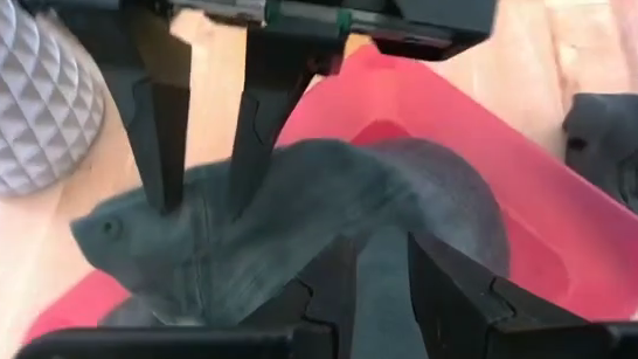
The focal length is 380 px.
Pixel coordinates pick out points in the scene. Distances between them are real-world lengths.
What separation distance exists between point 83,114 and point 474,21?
11.92 inches

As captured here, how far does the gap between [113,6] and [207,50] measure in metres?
0.238

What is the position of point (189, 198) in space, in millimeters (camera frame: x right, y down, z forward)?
(-49, 7, 147)

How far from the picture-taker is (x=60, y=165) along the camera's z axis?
30.2 cm

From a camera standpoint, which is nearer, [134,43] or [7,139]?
[134,43]

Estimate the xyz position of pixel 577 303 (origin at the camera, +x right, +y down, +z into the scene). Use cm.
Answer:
(14.3, 6.9, 20.0)

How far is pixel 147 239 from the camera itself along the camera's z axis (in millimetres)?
140

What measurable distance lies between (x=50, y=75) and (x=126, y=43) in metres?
0.206

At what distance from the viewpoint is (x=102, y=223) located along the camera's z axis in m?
0.136

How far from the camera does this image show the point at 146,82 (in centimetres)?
12.6

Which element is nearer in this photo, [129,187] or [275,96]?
[275,96]

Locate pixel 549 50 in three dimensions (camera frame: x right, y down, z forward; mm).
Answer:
(172, -96, 269)

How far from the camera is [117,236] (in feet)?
0.452

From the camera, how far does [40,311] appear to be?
268 millimetres

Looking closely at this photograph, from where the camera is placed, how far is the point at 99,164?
1.015ft

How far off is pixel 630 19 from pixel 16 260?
48.9cm

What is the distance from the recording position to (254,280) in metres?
0.144

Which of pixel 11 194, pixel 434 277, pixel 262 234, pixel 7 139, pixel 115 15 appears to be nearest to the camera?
pixel 434 277

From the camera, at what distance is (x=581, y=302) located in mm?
199

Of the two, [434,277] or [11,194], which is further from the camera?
[11,194]

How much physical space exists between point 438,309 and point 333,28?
0.083 metres

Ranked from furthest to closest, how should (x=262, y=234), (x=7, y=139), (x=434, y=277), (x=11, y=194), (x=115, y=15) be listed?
(x=11, y=194) > (x=7, y=139) > (x=262, y=234) > (x=115, y=15) > (x=434, y=277)

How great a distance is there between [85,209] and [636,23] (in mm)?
436
